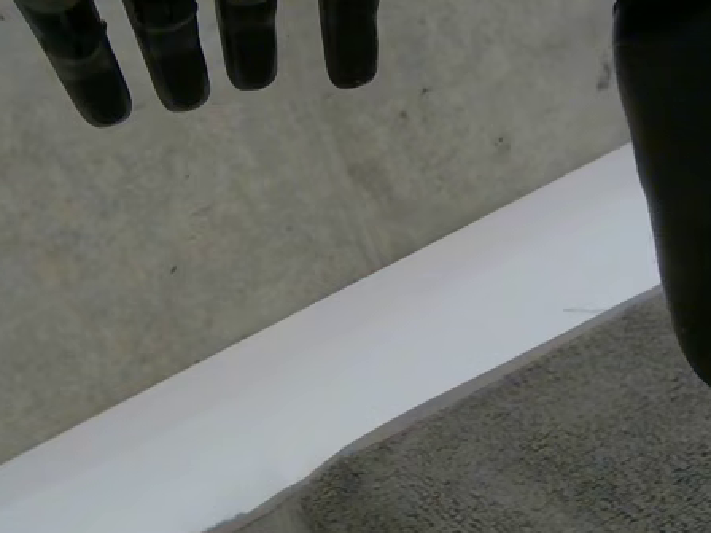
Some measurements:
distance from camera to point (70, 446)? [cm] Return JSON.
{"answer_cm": 56.8}

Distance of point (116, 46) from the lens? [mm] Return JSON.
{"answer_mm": 609}

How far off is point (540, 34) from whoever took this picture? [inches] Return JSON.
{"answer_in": 30.9}

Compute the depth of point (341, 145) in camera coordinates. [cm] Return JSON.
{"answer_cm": 70.1}

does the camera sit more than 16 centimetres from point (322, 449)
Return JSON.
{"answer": true}

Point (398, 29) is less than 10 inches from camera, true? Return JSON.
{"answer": false}

